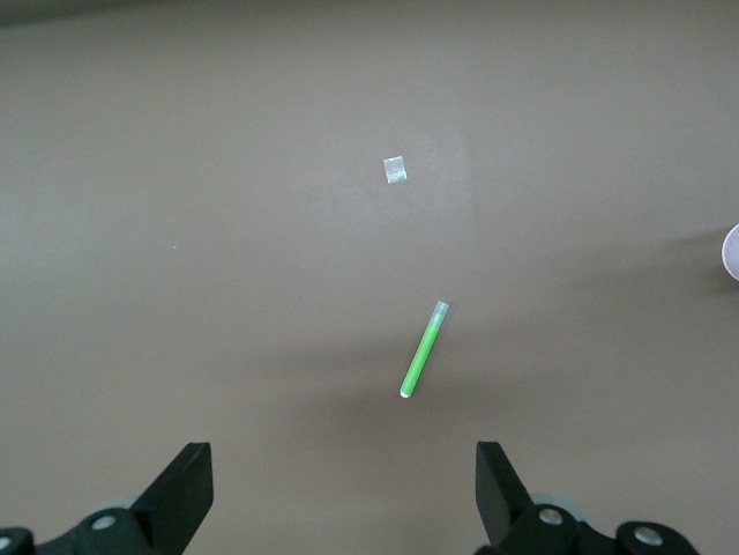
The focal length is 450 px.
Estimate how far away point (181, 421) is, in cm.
60.7
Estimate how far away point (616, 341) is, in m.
0.56
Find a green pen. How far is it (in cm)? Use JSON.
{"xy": [434, 324], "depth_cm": 57.0}
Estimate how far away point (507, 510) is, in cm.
11.5
